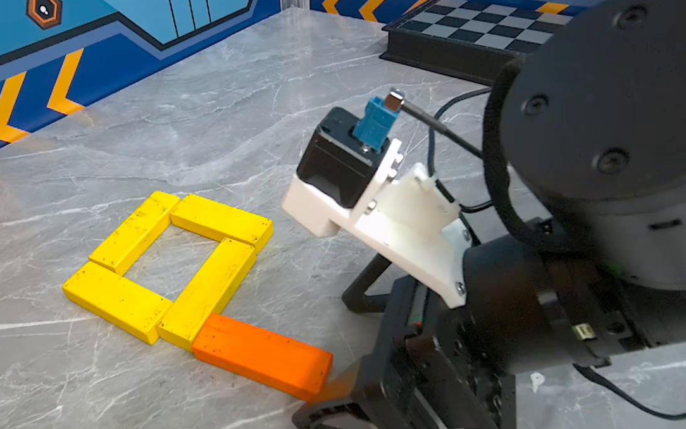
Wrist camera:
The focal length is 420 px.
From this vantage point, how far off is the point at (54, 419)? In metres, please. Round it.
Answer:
0.24 metres
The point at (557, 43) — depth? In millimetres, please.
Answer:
139 millimetres
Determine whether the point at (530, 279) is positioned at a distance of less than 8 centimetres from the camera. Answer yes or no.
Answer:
no
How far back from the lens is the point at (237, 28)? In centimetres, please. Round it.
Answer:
78 centimetres
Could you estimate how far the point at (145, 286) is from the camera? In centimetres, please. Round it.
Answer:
32 centimetres
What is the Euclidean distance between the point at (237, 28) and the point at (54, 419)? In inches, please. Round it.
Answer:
27 inches
